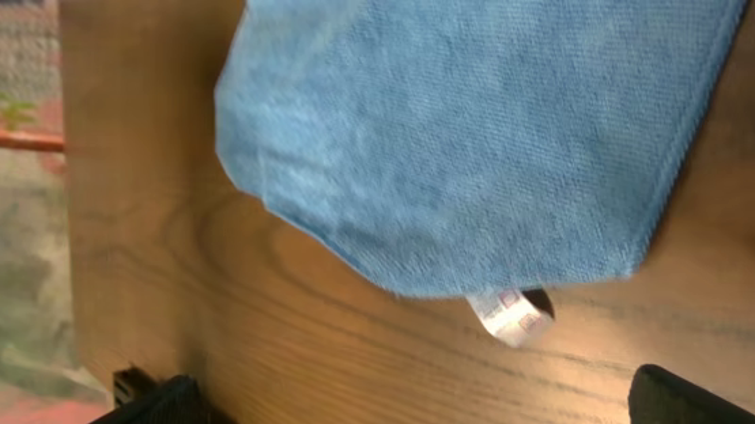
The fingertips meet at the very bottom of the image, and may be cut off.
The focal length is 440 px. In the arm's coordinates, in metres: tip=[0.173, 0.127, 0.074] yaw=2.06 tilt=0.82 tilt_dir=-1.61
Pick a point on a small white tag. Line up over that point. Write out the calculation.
Small white tag: at (514, 321)
Where the gripper would land: (573, 331)
Gap right in the picture: about -0.018 m
Gap up in the picture: about 0.002 m
Picture right, in the arm's axes = (cos(yaw), sin(yaw)) = (cos(2.06), sin(2.06)) = (-0.470, 0.883)
Picture up, in the arm's axes = (-sin(yaw), cos(yaw)) = (-0.883, -0.470)
Move = gap right * picture right + gap up * picture up = -0.018 * (-0.470, 0.883) + 0.002 * (-0.883, -0.470) = (0.007, -0.017) m
New position = tip + move = (0.173, 0.127) + (0.007, -0.017) = (0.180, 0.110) m
Length of the move = sqrt(0.007^2 + (-0.017)^2) = 0.018 m
Lined up before the move (within 0.02 m)? 0.018 < 0.02, so yes
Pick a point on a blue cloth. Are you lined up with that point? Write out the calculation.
Blue cloth: at (457, 131)
Where the gripper would land: (573, 331)
Gap right in the picture: about -0.052 m
Gap up in the picture: about 0.079 m
Picture right, in the arm's axes = (cos(yaw), sin(yaw)) = (cos(2.06), sin(2.06)) = (-0.470, 0.883)
Picture up, in the arm's axes = (-sin(yaw), cos(yaw)) = (-0.883, -0.470)
Move = gap right * picture right + gap up * picture up = -0.052 * (-0.470, 0.883) + 0.079 * (-0.883, -0.470) = (-0.045, -0.083) m
New position = tip + move = (0.173, 0.127) + (-0.045, -0.083) = (0.128, 0.044) m
Length of the move = sqrt((-0.045)^2 + (-0.083)^2) = 0.094 m
Lined up (within 0.02 m)? 0.094 >= 0.02, so no
